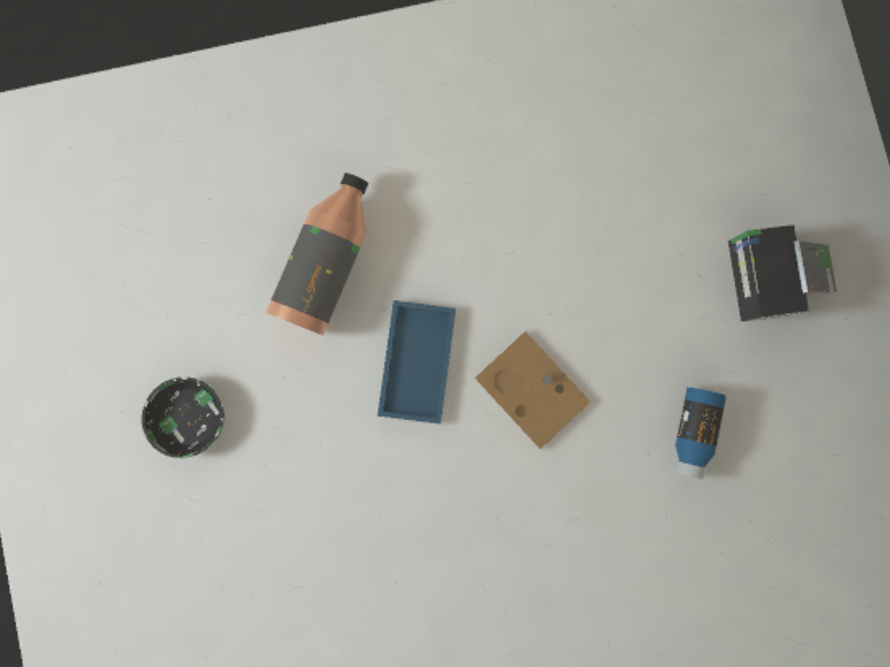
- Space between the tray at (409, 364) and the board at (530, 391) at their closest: 0.032m
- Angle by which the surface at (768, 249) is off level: 0 deg
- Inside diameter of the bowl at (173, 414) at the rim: 0.084m
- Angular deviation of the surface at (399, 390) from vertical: 90 deg
